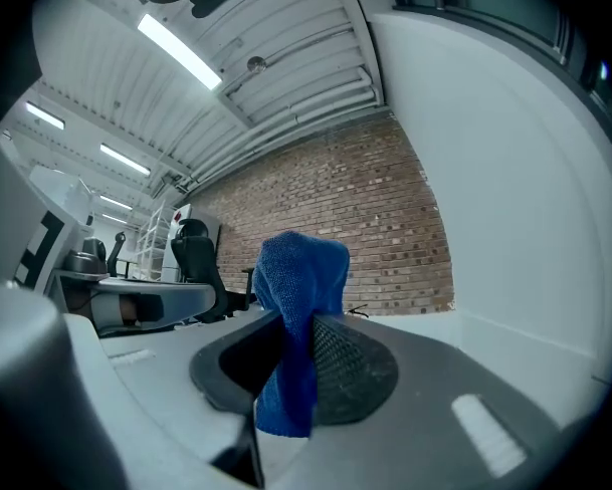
Pixel (312, 110) has a depth from the camera of 1397 mm.
The blue cloth at (295, 325) has a depth from the camera of 98 mm.
Pixel (350, 116) has a depth from the camera of 1494 mm.
Pixel (395, 184) has a depth from the camera of 1164 mm.
Pixel (315, 260) has a depth from the camera of 111 mm.
Pixel (286, 371) has a depth from the camera of 95 mm.
The distance from pixel (395, 184) to the blue cloth at (295, 325) is 1447 mm.
